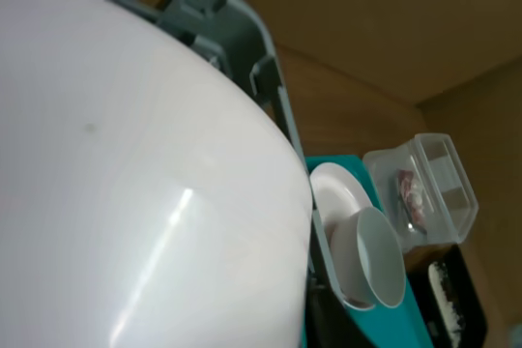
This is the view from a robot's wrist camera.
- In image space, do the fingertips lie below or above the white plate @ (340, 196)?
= below
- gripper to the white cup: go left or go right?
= right
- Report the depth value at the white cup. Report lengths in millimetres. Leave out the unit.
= 336
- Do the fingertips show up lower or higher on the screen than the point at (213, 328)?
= higher
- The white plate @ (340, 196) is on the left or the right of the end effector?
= right
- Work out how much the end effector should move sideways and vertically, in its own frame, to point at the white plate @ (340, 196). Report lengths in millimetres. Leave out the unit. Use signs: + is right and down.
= [72, 148]
